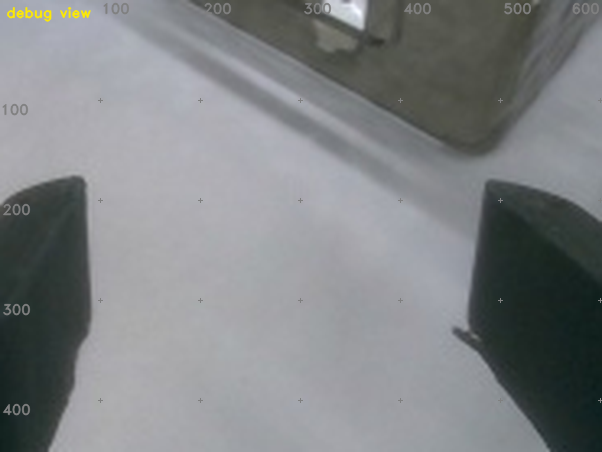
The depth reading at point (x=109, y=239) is 224mm.
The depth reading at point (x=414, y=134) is 237mm.
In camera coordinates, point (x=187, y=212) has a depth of 227mm.
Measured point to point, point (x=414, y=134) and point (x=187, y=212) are 79mm apart.
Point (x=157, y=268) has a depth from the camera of 218mm.
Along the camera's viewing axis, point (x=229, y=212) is 226mm out.
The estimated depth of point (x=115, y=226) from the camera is 226mm.
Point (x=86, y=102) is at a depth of 251mm.
